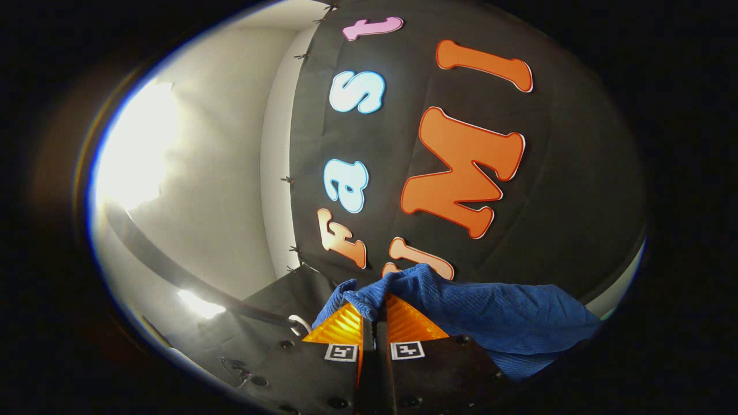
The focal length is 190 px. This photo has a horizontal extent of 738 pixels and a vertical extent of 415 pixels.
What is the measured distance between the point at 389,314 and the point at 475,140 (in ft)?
1.593

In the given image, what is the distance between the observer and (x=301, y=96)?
2.322ft

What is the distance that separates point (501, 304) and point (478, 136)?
0.444 meters

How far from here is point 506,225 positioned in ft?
1.410

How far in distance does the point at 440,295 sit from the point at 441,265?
511 millimetres

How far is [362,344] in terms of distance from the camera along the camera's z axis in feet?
0.231

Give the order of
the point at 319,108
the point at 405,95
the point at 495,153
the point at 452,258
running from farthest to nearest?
the point at 319,108
the point at 452,258
the point at 405,95
the point at 495,153

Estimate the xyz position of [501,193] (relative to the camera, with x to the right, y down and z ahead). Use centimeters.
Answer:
(34.9, -5.5, 40.5)

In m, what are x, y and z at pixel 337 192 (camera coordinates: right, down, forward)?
(-0.141, -0.095, 0.761)

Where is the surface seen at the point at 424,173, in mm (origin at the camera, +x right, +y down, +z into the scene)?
(155, -127, 513)

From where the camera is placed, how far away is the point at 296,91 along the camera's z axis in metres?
0.718

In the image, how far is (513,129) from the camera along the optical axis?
0.323 metres

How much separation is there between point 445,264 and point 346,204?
0.465 m

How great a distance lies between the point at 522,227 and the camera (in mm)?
406

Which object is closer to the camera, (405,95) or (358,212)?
(405,95)

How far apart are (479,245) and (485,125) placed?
0.396 meters

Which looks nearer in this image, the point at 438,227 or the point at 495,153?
the point at 495,153

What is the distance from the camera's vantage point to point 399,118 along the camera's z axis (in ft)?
1.615

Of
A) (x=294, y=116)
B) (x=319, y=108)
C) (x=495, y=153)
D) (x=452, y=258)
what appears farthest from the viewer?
(x=294, y=116)

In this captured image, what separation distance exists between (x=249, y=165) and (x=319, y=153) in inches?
30.70

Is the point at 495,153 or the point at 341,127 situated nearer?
the point at 495,153

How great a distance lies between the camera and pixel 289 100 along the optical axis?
790mm

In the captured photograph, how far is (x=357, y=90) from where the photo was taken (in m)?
0.527
